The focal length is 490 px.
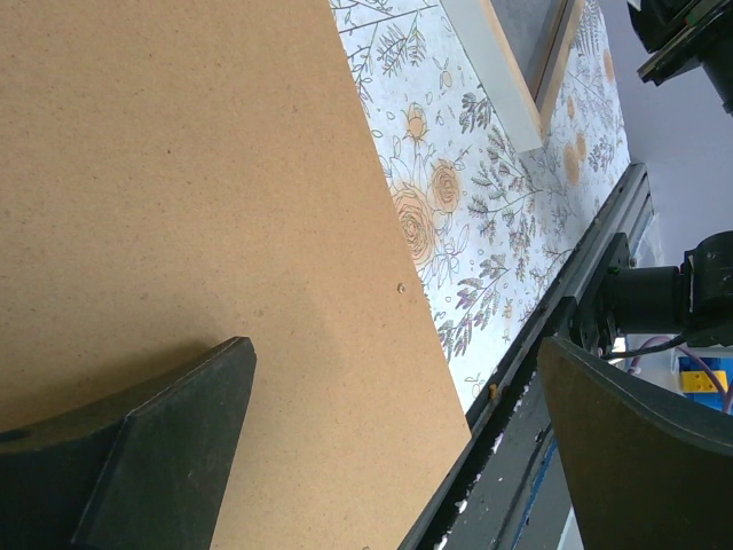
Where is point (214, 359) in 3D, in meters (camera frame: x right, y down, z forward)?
(-0.037, 0.020, 0.122)

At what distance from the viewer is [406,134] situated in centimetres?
24.4

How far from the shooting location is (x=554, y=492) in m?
0.340

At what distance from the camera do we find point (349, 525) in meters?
0.190

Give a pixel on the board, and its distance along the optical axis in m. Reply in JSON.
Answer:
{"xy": [147, 172], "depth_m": 0.146}

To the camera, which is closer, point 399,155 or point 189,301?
point 189,301

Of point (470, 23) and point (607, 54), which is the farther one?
point (607, 54)

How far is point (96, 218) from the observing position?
0.443 ft

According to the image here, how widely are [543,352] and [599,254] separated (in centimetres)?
36.2

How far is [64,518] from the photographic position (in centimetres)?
6.8

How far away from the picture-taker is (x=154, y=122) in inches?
5.84

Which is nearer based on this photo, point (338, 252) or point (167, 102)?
point (167, 102)

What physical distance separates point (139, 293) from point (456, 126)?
202 mm

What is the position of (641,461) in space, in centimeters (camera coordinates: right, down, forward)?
(4.9, 3.3, 8.3)

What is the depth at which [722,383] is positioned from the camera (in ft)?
2.420

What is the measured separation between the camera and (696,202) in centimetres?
65.7

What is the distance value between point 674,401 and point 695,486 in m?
0.023

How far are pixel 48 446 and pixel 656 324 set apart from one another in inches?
18.00
